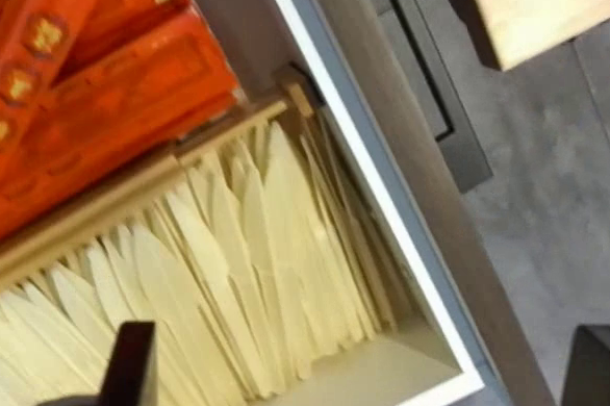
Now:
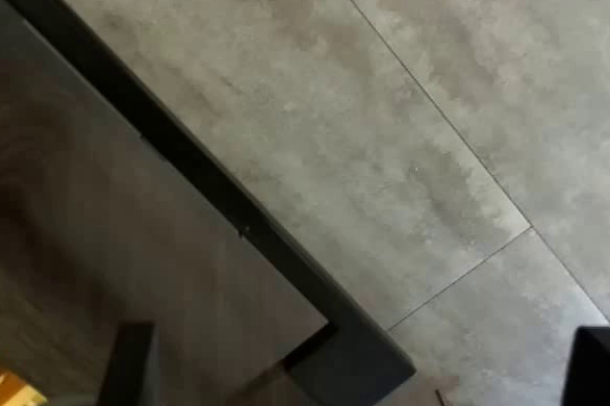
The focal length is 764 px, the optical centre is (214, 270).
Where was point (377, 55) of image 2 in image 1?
hidden
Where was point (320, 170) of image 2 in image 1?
hidden
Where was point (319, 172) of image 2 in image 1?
hidden
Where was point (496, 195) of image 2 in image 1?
hidden
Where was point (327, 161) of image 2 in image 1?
hidden
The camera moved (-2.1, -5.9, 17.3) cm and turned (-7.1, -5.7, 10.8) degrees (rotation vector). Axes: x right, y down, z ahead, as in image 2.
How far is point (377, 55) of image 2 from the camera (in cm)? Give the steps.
Match in image 1: hidden, so can't triangulate
Estimated depth ≈ 100.9 cm
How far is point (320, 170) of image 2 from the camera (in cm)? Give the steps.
Match in image 1: hidden, so can't triangulate
Estimated depth ≈ 108.1 cm
